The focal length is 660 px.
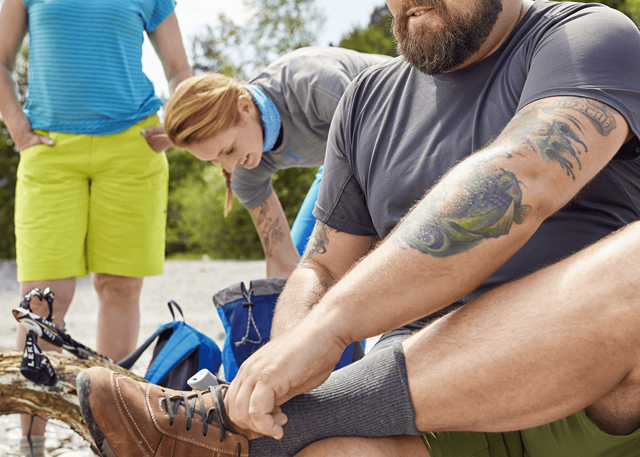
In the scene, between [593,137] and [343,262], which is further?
[343,262]

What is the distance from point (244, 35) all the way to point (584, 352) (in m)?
18.6

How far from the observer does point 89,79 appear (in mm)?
3055

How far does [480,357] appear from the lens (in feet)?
4.32

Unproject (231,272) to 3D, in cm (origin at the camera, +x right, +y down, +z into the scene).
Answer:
(-150, 75, 1123)

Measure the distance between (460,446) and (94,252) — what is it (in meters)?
2.19

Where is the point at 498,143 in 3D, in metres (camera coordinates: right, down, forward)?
(0.39, -0.18, 1.42)

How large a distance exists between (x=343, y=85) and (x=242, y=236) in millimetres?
11361

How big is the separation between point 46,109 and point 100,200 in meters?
0.48

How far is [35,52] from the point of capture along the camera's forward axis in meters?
3.09

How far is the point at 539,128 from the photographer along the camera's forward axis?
140 centimetres

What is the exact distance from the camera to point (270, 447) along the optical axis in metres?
1.51

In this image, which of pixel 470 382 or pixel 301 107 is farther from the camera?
pixel 301 107

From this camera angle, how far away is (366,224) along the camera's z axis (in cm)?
204

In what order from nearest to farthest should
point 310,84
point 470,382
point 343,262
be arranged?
1. point 470,382
2. point 343,262
3. point 310,84

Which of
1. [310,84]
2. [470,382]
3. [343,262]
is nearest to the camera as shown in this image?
[470,382]

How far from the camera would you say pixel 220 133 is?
10.0ft

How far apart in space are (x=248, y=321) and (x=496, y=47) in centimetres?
147

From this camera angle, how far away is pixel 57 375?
7.37 feet

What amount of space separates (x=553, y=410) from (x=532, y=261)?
1.25 feet

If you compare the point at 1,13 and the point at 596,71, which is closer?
the point at 596,71

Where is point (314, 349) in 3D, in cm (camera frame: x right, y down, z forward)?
(-1, 25, 138)

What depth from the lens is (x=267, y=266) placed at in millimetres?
3351
